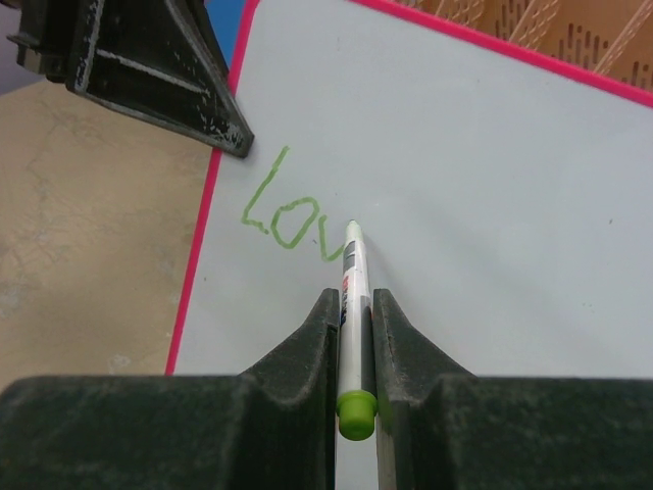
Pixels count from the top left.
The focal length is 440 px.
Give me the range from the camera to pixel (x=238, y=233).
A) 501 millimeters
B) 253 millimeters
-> B
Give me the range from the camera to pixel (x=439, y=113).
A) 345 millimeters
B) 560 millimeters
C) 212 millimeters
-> C
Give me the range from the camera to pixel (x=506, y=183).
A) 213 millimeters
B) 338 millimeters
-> A
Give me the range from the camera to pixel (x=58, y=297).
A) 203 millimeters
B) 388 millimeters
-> B
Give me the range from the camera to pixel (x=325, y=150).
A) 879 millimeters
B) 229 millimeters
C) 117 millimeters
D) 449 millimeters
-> B
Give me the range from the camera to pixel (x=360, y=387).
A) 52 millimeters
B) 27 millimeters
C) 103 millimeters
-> C
